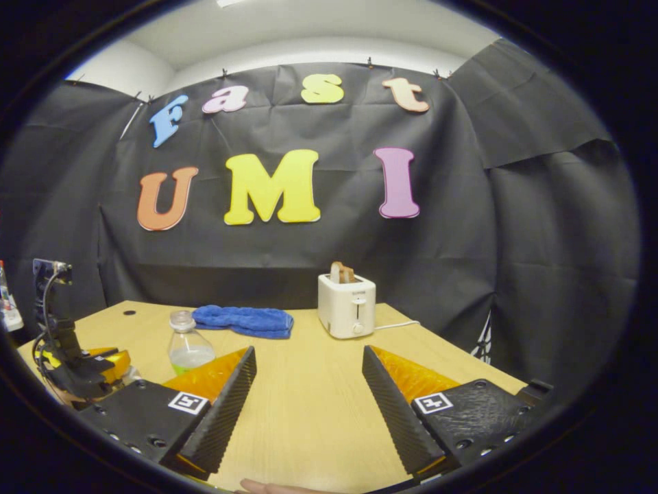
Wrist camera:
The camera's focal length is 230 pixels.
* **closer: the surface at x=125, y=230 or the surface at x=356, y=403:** surface at x=356, y=403
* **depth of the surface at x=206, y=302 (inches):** 29.9
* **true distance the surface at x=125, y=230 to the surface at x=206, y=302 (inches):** 24.7
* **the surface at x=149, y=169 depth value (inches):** 30.3
